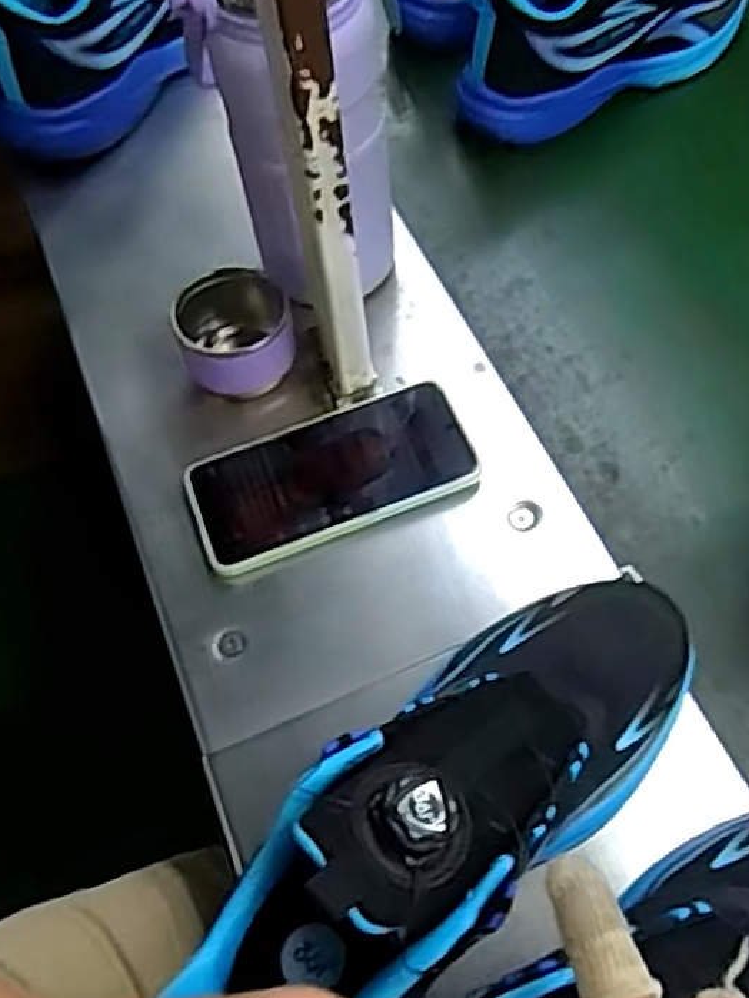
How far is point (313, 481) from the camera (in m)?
0.535
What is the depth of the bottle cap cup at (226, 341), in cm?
56.9
